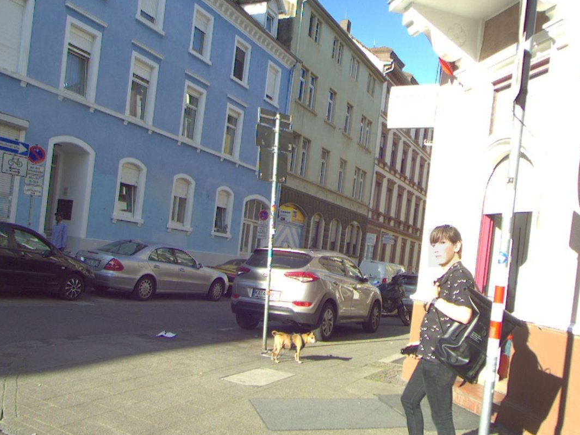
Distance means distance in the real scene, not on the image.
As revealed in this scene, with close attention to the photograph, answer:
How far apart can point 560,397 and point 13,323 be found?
732 centimetres

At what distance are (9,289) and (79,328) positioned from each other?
2.78m

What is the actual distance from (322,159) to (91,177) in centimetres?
1747

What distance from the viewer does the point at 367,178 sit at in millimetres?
37711

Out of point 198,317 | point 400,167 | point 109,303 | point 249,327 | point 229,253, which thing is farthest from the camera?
point 400,167

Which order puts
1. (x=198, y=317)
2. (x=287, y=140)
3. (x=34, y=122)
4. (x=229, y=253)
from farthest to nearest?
1. (x=229, y=253)
2. (x=34, y=122)
3. (x=198, y=317)
4. (x=287, y=140)

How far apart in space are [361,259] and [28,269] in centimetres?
2918

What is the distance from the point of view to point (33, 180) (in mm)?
12596

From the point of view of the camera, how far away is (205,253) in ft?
72.8

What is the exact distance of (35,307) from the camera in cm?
1005

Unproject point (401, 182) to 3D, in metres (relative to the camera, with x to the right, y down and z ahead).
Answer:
(9.20, -2.66, 44.50)

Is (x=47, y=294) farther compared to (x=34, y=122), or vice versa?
(x=34, y=122)

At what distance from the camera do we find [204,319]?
11.2m

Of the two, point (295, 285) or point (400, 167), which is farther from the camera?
point (400, 167)

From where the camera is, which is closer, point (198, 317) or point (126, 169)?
point (198, 317)

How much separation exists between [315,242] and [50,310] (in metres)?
22.6

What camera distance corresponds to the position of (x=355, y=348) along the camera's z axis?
923 cm

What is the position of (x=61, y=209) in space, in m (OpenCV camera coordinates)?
(-7.32, -0.22, 17.23)

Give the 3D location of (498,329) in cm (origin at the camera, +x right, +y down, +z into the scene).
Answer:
(121, 63, 308)

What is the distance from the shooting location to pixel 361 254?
3777cm

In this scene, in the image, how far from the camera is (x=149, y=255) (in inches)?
530

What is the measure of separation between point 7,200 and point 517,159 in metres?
13.3

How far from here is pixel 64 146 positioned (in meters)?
16.5
